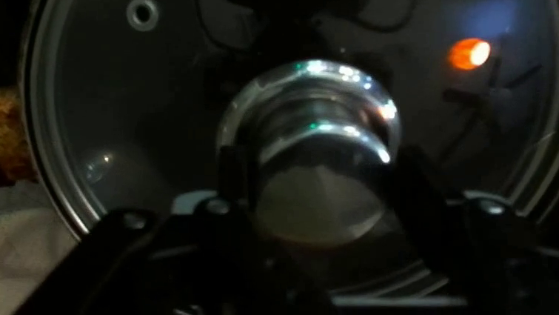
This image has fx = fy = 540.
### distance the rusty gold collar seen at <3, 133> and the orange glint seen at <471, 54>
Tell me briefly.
roughly 16.5 centimeters

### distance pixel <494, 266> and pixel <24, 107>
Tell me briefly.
roughly 15.2 centimeters

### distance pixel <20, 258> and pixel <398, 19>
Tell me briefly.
roughly 26.3 centimeters

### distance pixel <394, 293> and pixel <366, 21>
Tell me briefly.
roughly 11.5 centimeters

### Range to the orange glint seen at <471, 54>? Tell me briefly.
About 19.0 centimeters from the camera.

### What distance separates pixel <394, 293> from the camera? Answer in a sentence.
The camera is 23.4 centimeters from pixel <394, 293>.

